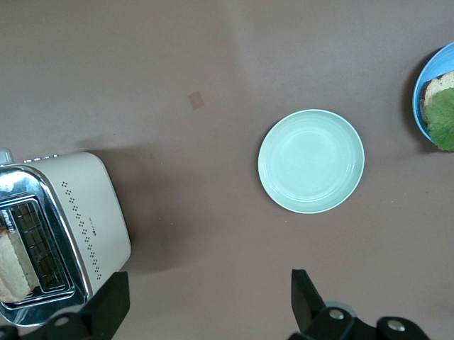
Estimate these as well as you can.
Between saying the toaster is on the photo's right and saying it is on the photo's left, which is accurate, the first or the second? -> The second
Which way must the camera pan, left or right, for the mint-green plate at (311, 155) to leave the frame without ever passing the middle? -> Left
